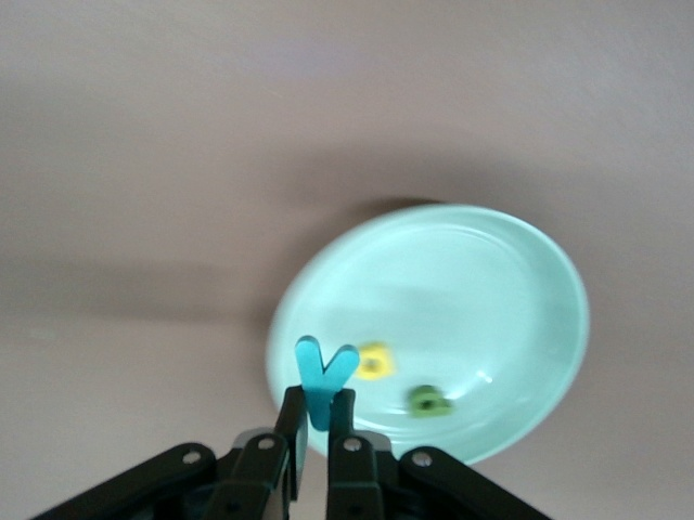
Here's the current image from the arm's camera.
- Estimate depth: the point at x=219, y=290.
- About 0.256 m.
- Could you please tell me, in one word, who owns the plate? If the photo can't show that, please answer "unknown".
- Unknown
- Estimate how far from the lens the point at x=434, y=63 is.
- About 0.220 m.
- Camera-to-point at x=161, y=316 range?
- About 0.259 m.
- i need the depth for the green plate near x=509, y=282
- About 0.265 m.
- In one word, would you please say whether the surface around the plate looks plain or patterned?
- Plain
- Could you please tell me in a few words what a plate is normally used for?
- Serving or holding food
